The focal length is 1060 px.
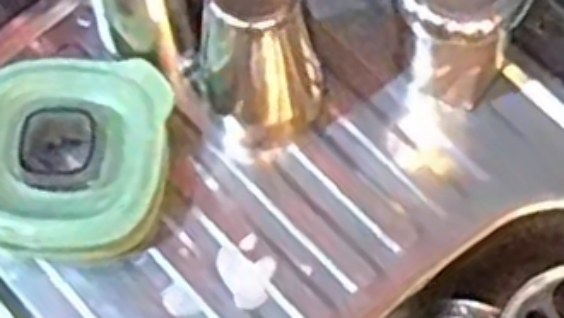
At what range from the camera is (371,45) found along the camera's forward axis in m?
0.747

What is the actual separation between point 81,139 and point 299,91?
0.150 metres

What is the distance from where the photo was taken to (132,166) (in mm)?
703

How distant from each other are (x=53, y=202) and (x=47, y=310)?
7.0 centimetres

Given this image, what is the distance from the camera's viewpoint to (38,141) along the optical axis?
0.706m

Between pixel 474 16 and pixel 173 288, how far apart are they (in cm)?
25.9

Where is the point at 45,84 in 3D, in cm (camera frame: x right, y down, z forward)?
(-15.8, -4.9, 71.3)

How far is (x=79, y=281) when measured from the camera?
694 mm

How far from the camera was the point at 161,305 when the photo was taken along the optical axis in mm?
691

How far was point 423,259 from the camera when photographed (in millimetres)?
710

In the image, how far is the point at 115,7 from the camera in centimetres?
71.0

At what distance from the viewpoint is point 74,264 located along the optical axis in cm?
69.7

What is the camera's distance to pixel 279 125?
71.8cm

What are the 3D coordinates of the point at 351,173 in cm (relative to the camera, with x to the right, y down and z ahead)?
(5.5, 1.2, 84.2)

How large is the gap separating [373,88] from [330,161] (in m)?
0.106

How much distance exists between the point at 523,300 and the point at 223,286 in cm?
19.6

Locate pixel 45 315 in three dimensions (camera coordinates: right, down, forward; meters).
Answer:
(-0.153, 0.101, 0.685)

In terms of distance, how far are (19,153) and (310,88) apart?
0.199 metres
